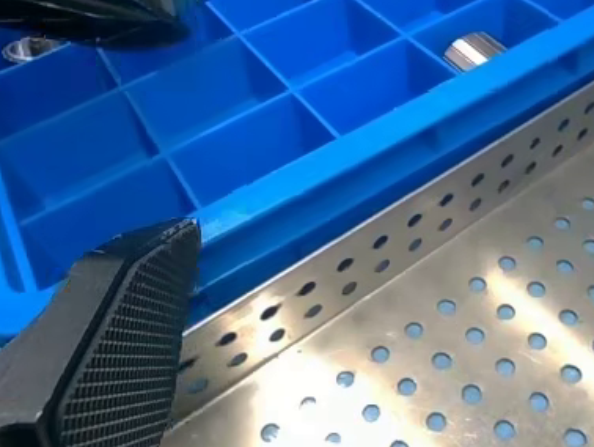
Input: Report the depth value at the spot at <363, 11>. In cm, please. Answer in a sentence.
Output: Seen from the camera, the spot at <363, 11> lies at a depth of 29.0 cm.
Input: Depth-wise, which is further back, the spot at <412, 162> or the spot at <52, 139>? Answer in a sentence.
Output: As for the spot at <412, 162> and the spot at <52, 139>, the farther away is the spot at <52, 139>.
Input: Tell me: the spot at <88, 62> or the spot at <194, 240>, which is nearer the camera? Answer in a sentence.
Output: Comparing how far the spot at <88, 62> and the spot at <194, 240> are from the camera, the nearer is the spot at <194, 240>.
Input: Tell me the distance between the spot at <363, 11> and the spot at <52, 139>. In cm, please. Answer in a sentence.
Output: The straight-line distance between the spot at <363, 11> and the spot at <52, 139> is 15.1 cm.
